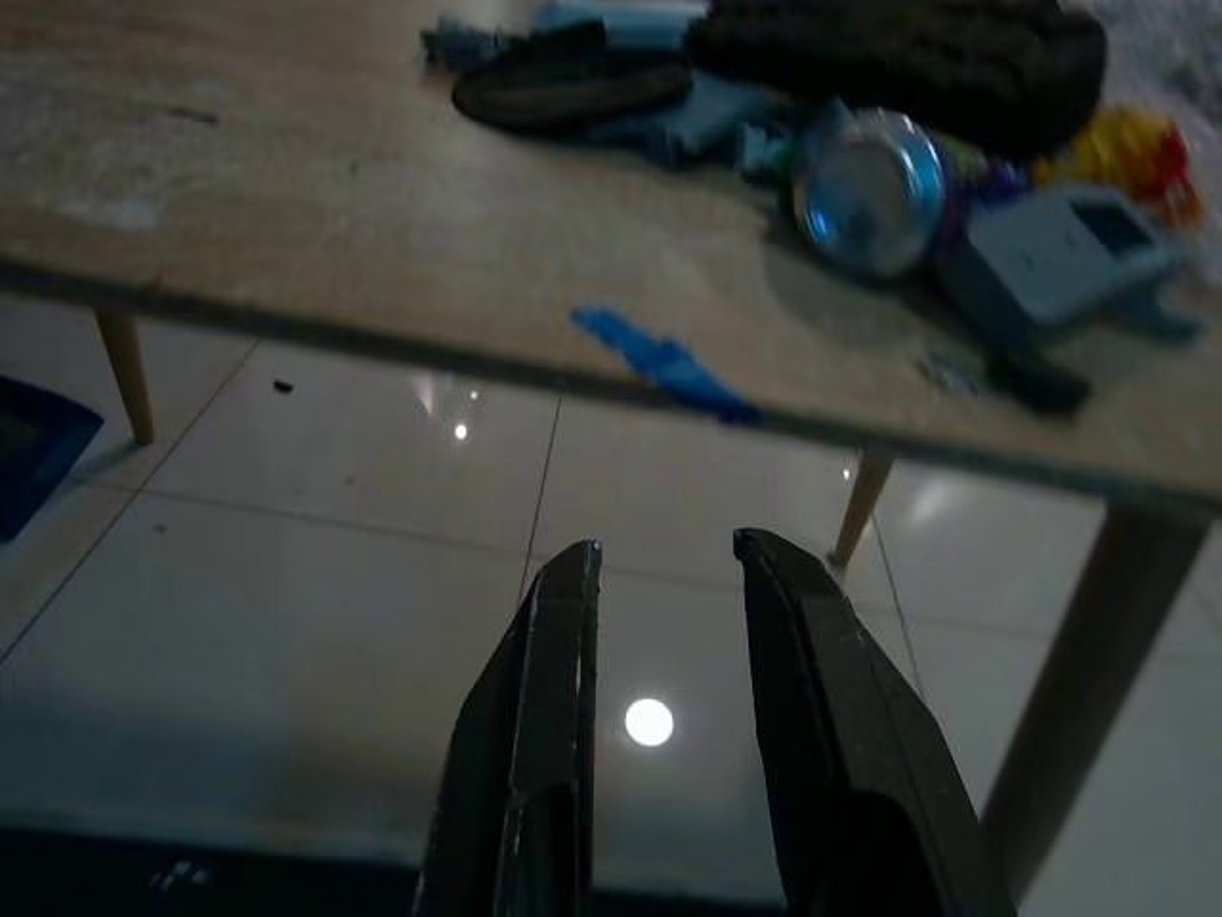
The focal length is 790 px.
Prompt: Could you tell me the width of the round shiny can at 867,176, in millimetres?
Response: Close to 70 millimetres.

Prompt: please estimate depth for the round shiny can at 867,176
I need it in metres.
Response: 0.323 metres.

